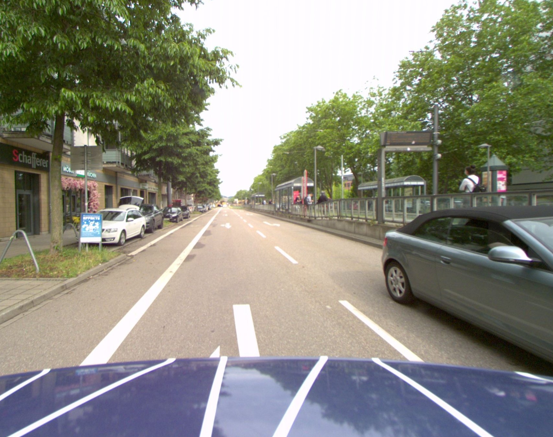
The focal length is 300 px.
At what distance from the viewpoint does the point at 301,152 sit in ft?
190

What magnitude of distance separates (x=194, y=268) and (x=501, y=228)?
245 inches

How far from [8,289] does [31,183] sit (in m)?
10.2

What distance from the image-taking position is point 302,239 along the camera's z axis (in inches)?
525

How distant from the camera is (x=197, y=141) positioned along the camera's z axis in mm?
22038

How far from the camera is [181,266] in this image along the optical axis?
7960 mm

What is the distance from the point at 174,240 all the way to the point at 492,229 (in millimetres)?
12447

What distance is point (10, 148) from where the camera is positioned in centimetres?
1043

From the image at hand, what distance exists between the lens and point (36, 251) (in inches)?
358

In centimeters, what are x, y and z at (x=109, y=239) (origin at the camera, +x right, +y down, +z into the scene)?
(-630, 82, 1015)

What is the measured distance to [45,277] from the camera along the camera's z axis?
19.1 feet

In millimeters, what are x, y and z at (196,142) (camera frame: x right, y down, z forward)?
(-6095, -5631, 20911)

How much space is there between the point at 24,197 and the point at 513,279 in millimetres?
17899

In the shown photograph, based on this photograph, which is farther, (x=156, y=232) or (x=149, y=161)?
(x=149, y=161)

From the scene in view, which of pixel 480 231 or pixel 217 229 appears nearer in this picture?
pixel 480 231

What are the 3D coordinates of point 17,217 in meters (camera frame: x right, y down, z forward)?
(-11.57, -0.03, 11.29)

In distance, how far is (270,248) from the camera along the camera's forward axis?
11.1 meters

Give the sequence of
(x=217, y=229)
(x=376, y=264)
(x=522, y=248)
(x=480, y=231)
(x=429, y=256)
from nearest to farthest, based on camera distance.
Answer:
(x=522, y=248) < (x=480, y=231) < (x=429, y=256) < (x=376, y=264) < (x=217, y=229)

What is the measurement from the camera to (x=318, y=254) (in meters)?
9.65

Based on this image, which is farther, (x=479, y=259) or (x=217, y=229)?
(x=217, y=229)

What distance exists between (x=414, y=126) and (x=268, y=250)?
27.2m

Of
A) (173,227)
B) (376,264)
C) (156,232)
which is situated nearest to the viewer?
(376,264)

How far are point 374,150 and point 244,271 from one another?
30721mm
